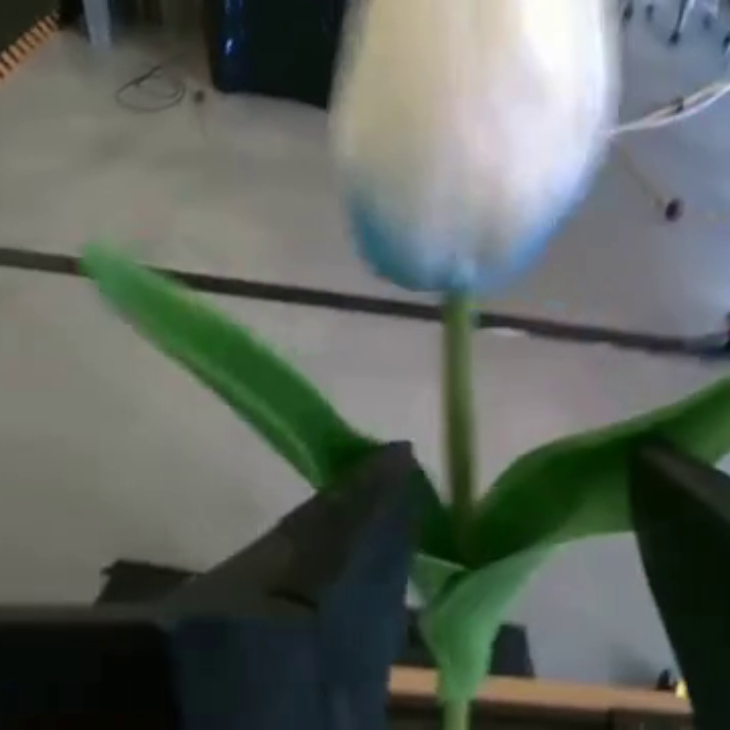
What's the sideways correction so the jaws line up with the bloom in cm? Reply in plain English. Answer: 0.7 centimetres to the left, more or less.
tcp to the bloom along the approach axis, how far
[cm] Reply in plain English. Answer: It's 1.9 centimetres.
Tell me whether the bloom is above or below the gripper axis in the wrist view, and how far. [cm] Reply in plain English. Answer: Go 6.0 centimetres up.
